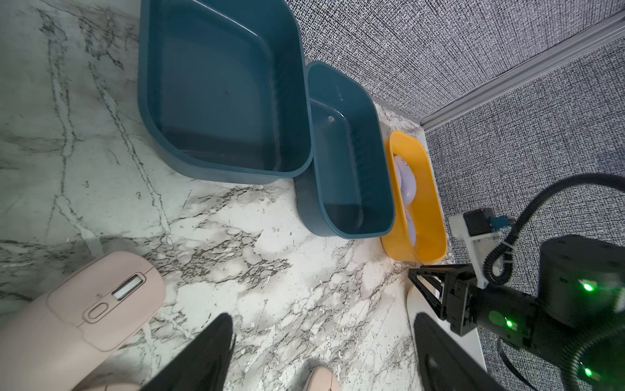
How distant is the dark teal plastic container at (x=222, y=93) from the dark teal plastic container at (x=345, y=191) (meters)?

approx. 0.224 meters

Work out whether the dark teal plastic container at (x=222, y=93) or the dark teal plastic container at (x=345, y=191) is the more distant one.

the dark teal plastic container at (x=345, y=191)

